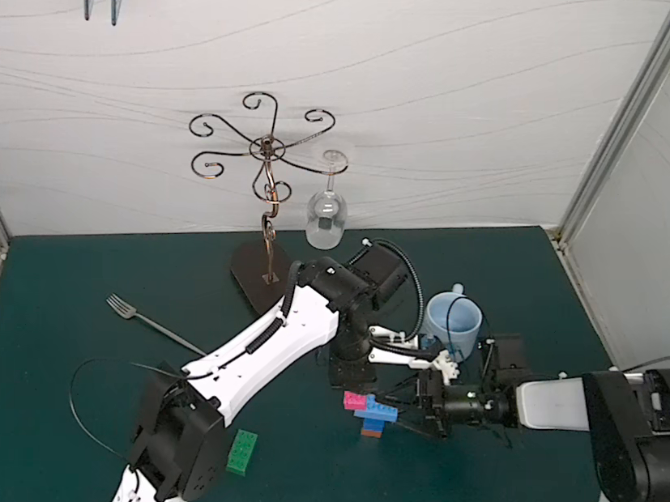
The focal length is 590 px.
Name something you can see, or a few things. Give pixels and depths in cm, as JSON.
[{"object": "copper stand pole", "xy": [267, 152], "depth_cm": 91.6}, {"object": "wine glass hanging", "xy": [327, 217], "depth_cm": 99.6}, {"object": "silver metal fork", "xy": [121, 307], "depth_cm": 113.3}]
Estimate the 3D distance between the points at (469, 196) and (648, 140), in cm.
31.0
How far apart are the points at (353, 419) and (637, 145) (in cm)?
71.7
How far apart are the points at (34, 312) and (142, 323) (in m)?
0.207
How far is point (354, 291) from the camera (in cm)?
66.5
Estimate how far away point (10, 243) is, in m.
1.250
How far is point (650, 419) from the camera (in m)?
0.577
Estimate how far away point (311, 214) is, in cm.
98.4
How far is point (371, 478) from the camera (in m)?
0.948
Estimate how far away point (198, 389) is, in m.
0.581
